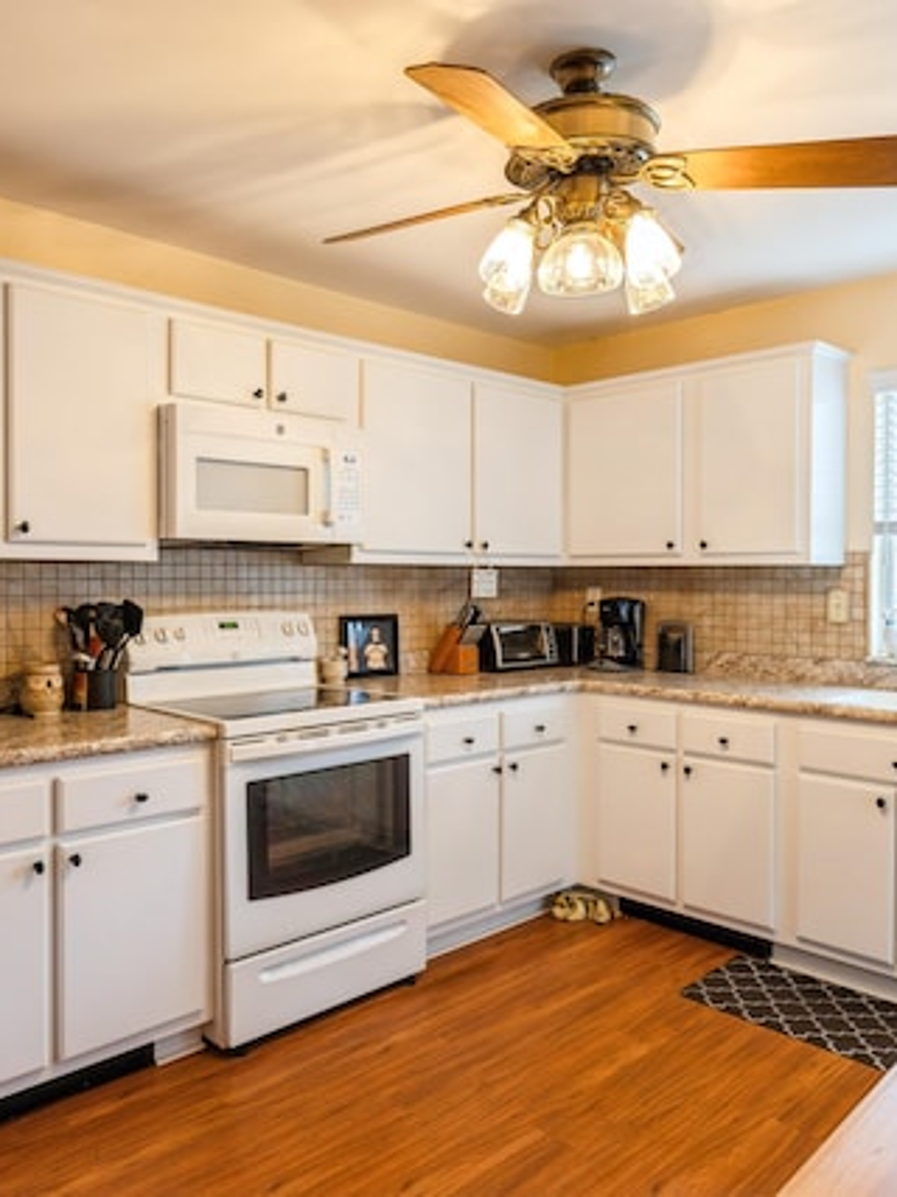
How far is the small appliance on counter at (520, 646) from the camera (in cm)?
397.5
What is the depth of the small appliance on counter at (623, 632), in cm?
405.5
